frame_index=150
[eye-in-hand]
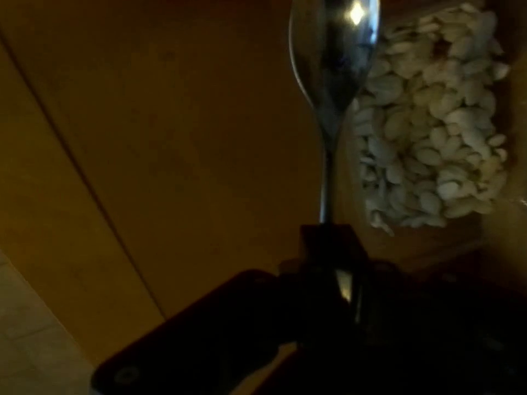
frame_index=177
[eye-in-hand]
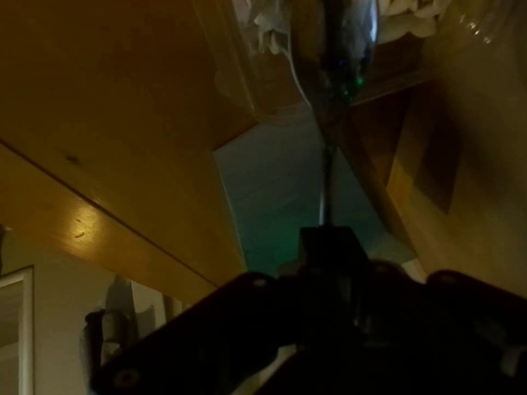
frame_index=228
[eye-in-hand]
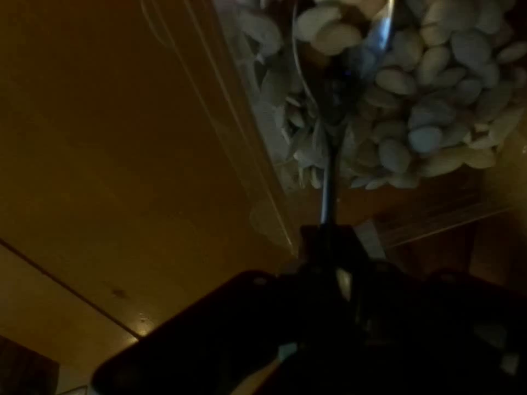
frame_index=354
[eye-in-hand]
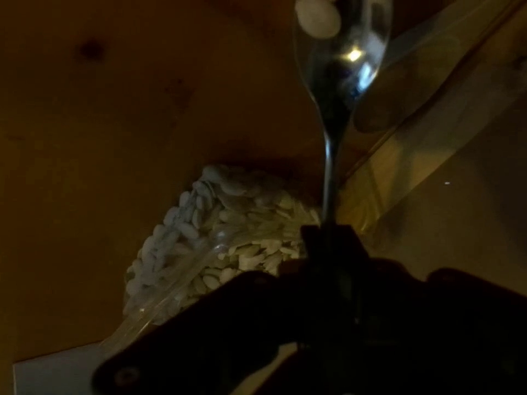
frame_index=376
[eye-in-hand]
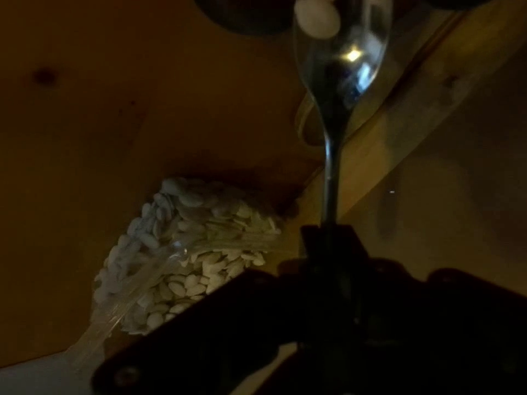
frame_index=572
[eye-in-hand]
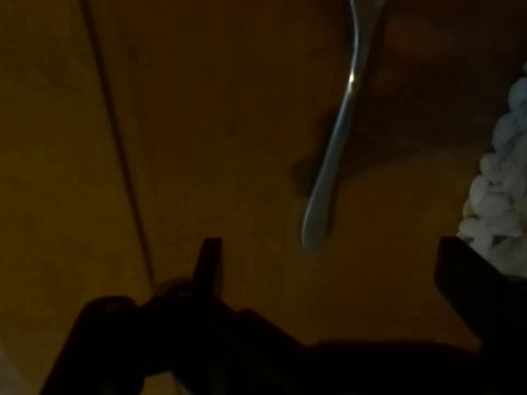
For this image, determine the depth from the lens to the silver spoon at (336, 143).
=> 7.5 inches
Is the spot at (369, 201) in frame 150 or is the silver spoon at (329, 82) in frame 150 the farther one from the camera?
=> The spot at (369, 201) in frame 150
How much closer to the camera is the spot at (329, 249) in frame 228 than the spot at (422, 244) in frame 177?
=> 13.1 inches
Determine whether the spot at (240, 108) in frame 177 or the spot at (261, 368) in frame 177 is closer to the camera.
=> The spot at (261, 368) in frame 177
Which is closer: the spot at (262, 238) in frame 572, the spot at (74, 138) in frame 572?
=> The spot at (74, 138) in frame 572
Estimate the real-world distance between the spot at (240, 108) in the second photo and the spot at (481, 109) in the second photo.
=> 6.8 inches
